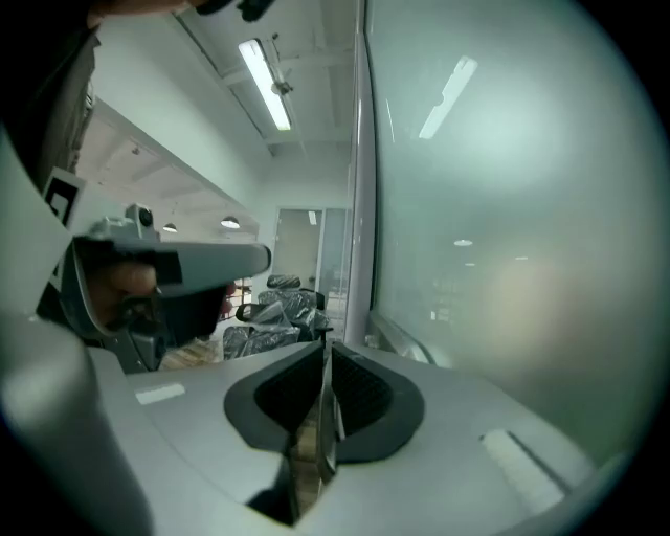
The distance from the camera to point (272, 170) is 326.4 centimetres.
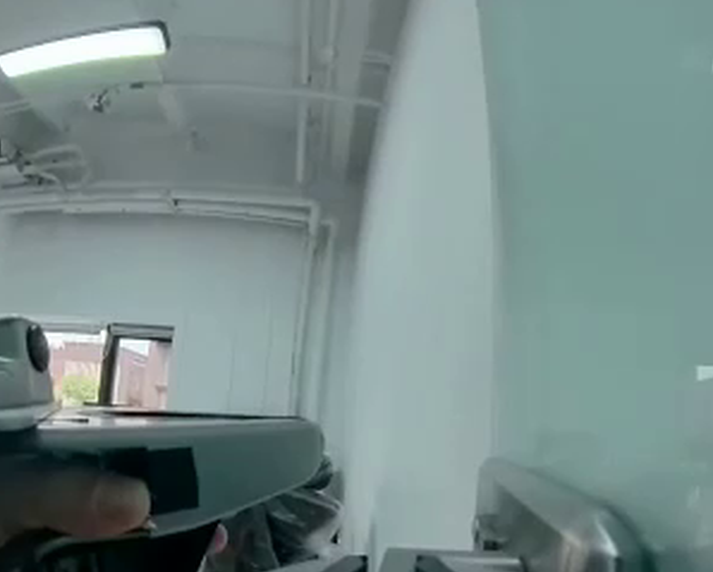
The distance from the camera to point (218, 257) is 351.3 centimetres.
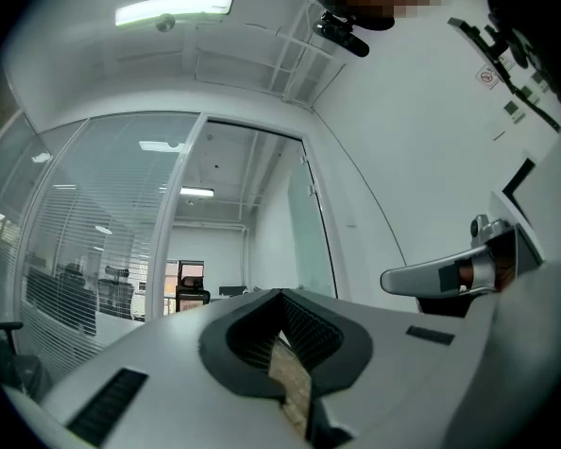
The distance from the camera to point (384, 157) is 77.7 centimetres.
